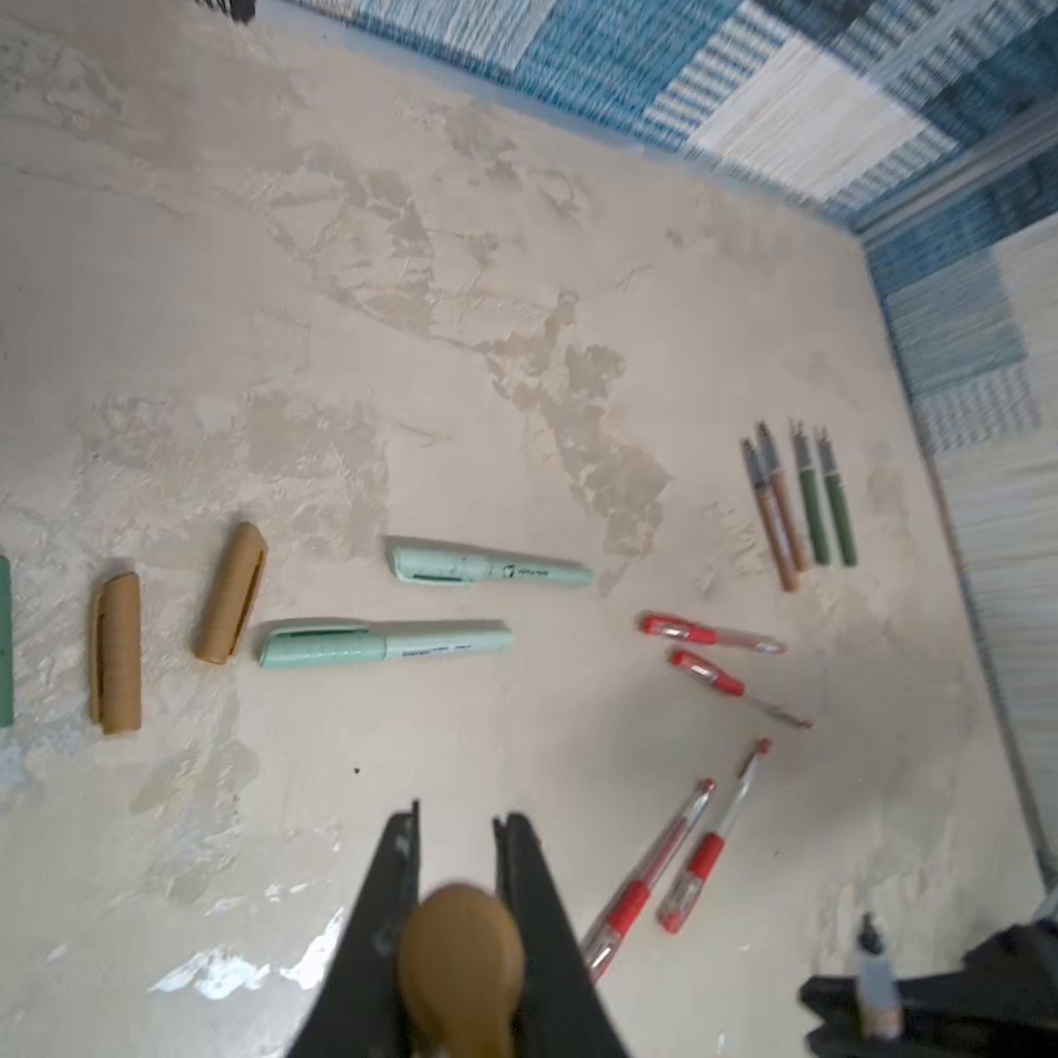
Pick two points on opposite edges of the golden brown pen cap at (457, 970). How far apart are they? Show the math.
True size ≈ 1.3 cm
Opposite edges: (398, 970), (523, 970)
Size in pixels = 523 - 398 = 125 px
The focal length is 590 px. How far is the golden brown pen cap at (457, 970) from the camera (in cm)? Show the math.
Depth = focal length · true size / size in pixels = 590 · 1.3 / 125 = 6.1 cm
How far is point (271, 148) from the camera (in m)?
0.329
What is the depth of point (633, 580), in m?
0.399
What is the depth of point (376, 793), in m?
0.282
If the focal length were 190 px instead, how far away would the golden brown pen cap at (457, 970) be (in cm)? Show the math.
Depth = focal length · true size / size in pixels = 190 · 1.3 / 125 = 2.0 cm
